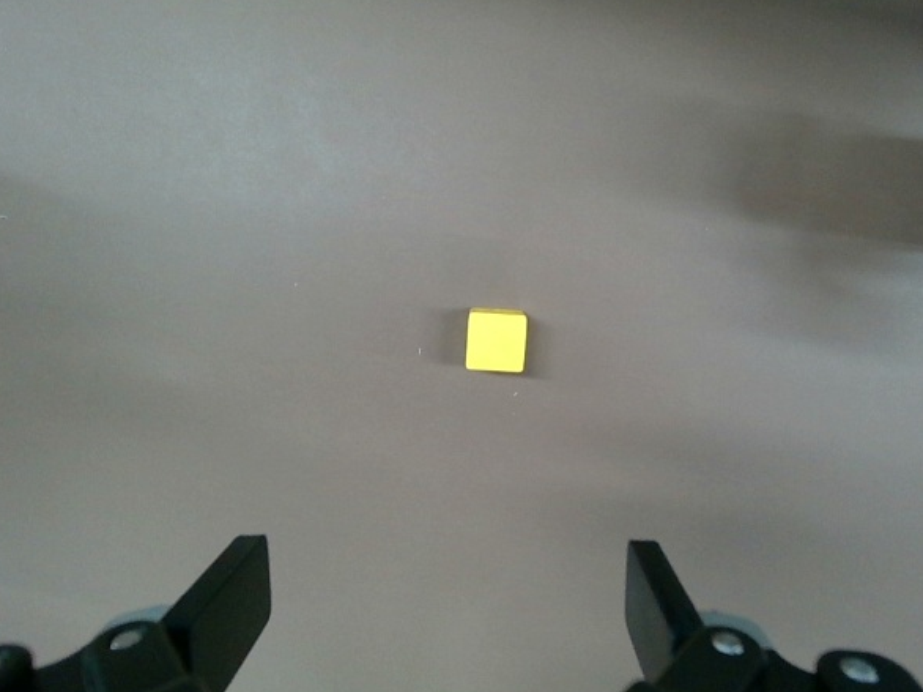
How far from the camera would you say the yellow block @ (498,331) is? A rough figure will do.
Answer: 52 cm.
If I want the fingers aimed exactly at the yellow block @ (498,331), how do I shift them without going forward? A rough figure will do.
Answer: Right: 2 cm and up: 2 cm.
